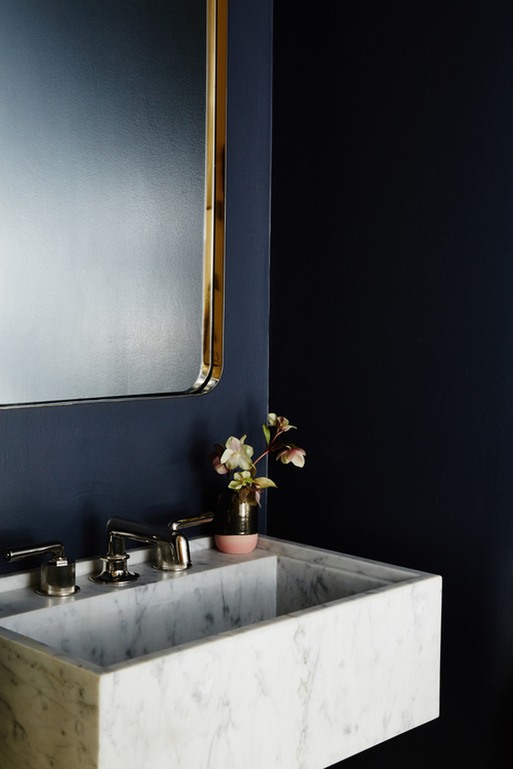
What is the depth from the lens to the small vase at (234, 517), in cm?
160.2
